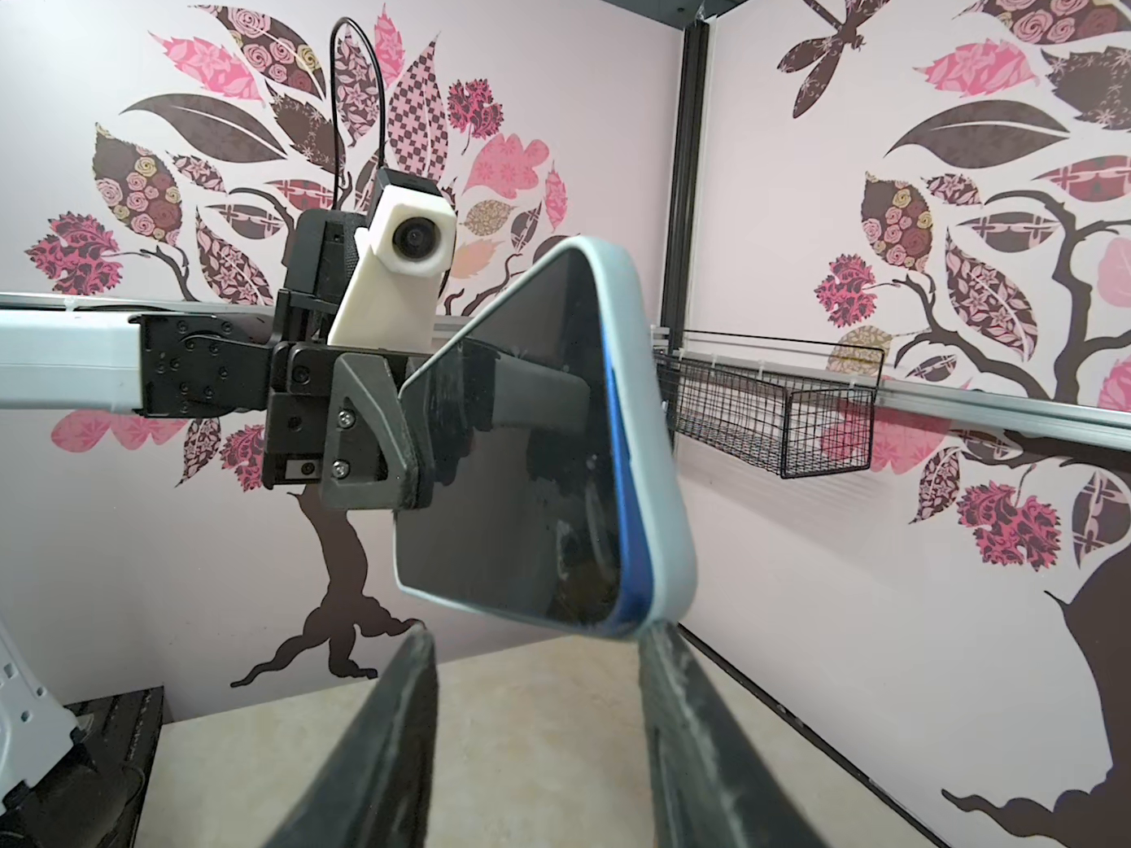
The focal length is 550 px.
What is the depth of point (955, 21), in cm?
59.1
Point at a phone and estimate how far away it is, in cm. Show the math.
Pixel: (546, 531)
Endpoints: (492, 302), (557, 627)
Size in pixels = √((557 - 492)² + (627 - 302)²) = 331 px
True size ≈ 7.4 cm
Distance from the camera = focal length × true size / size in pixels = 550 × 7.4 / 331 = 12.3 cm
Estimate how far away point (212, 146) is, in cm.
65.7
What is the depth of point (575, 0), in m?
0.85
